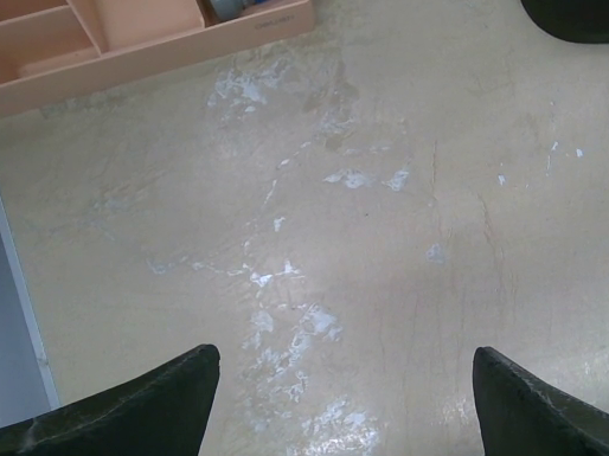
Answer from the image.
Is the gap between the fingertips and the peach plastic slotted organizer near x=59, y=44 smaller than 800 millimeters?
yes

